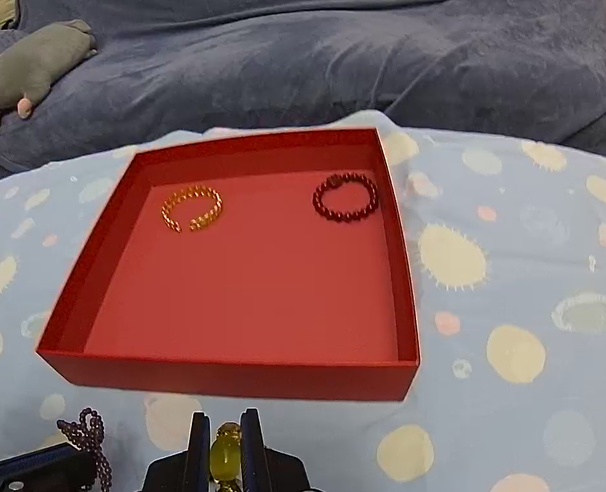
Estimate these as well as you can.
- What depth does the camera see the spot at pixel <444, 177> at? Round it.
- 38 cm
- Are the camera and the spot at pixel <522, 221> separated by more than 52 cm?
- No
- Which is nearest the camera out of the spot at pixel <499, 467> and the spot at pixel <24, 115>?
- The spot at pixel <499, 467>
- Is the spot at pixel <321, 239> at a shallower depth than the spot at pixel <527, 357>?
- No
